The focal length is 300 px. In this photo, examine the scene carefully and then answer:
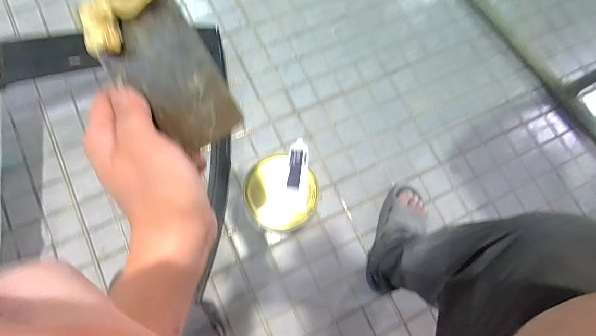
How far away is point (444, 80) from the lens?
3.034 ft

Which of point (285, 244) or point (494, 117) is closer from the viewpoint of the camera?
point (285, 244)

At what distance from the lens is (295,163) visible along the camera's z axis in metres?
0.605

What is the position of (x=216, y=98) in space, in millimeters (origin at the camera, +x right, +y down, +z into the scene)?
(-55, -47, 202)

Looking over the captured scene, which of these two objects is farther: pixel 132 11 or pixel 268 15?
pixel 268 15

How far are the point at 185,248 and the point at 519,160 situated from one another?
1051 mm

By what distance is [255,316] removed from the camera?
728 millimetres

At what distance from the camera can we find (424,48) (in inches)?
36.78

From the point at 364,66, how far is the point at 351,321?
2.355 feet

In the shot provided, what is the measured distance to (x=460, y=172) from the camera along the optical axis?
34.55 inches

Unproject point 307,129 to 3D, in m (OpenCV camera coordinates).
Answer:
(0.027, -0.109, 0.840)

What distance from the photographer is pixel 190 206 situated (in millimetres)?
184

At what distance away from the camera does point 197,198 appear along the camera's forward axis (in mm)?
188

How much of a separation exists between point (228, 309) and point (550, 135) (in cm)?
108.4

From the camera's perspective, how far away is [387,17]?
959mm

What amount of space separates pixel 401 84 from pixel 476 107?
9.39 inches

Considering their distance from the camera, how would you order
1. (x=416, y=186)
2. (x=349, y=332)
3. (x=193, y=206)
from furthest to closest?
(x=416, y=186)
(x=349, y=332)
(x=193, y=206)

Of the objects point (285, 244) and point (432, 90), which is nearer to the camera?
point (285, 244)

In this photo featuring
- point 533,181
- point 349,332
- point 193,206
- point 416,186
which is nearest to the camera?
point 193,206

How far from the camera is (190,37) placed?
0.197 meters

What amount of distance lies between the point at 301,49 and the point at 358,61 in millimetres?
177

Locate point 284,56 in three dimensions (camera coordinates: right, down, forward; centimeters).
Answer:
(-4.1, -33.3, 88.7)

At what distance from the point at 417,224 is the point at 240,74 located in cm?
64.1
